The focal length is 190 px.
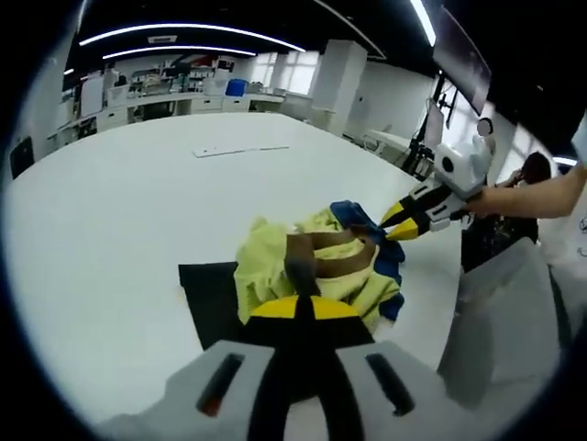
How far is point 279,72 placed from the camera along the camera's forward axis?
5061 millimetres

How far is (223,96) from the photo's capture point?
193.4 cm

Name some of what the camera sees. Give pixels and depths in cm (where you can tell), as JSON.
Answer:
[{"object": "white bench", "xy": [119, 211]}, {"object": "black template sheet", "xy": [206, 289], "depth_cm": 16.2}]

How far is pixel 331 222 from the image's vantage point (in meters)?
0.274

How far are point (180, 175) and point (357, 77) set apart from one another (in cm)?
490.7

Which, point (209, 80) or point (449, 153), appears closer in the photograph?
point (449, 153)

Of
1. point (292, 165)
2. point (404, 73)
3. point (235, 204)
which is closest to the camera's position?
point (235, 204)

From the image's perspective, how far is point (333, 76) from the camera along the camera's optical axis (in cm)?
351.1

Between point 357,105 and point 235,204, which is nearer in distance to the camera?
point 235,204

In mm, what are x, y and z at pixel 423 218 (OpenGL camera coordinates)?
(171, -3, -236)

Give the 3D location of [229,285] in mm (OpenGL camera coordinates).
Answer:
(-72, -68, -175)

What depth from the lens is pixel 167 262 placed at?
6.97 inches

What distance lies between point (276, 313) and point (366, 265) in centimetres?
13.2

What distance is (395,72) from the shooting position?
360.4cm

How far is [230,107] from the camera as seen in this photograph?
203.3 cm

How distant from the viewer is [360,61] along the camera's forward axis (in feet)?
11.125

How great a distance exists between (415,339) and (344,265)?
0.456ft

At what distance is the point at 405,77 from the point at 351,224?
5.498 metres
